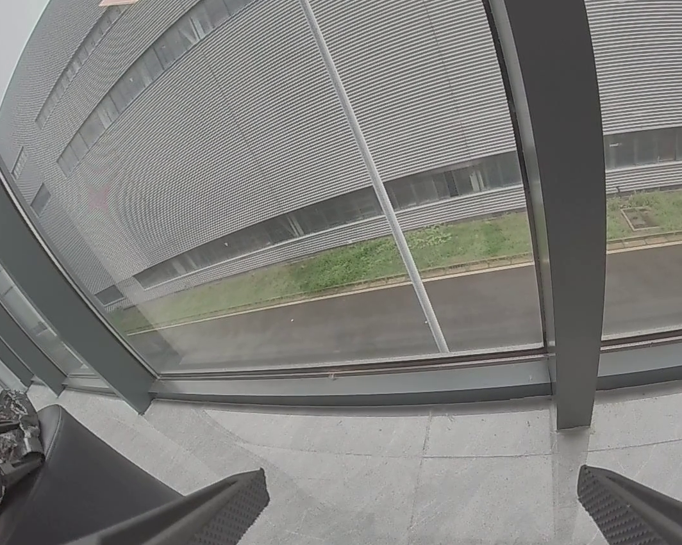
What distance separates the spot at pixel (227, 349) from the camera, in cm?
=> 98.7 cm.
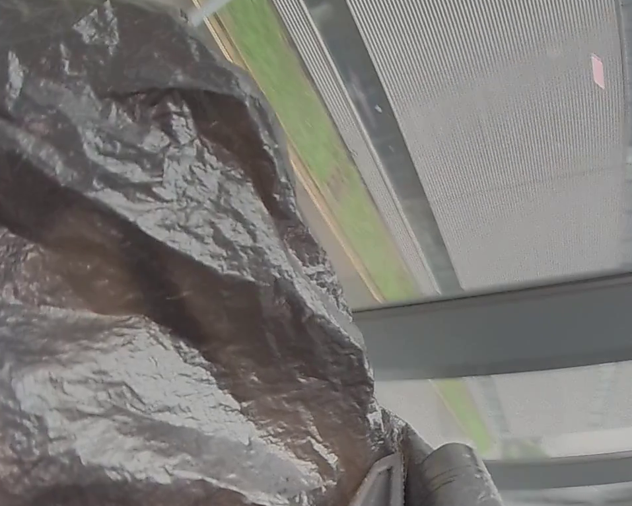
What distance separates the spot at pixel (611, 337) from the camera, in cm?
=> 43.2 cm.
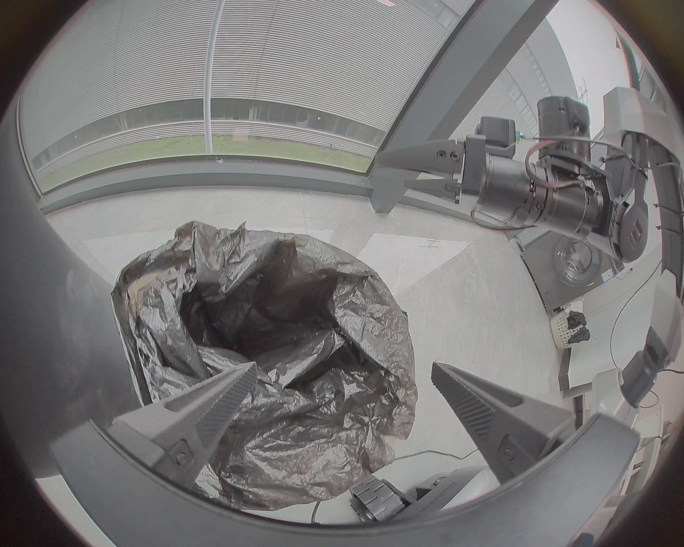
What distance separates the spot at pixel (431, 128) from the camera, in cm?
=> 38.0 cm.
